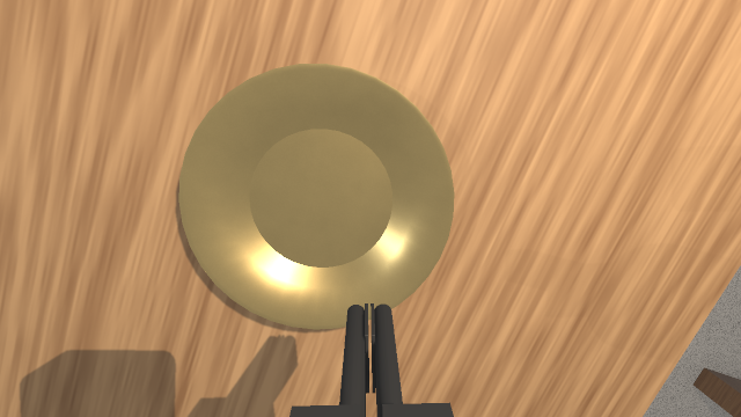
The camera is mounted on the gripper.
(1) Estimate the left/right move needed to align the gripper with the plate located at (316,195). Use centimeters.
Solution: 3.3 centimeters left
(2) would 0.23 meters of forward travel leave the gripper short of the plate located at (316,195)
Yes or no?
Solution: no
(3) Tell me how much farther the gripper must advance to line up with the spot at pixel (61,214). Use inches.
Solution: about 4.3 inches
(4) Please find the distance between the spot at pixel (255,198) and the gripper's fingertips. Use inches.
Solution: about 5.3 inches
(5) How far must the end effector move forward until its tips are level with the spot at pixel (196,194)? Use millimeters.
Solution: about 94 millimeters
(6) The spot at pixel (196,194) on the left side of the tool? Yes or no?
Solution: yes
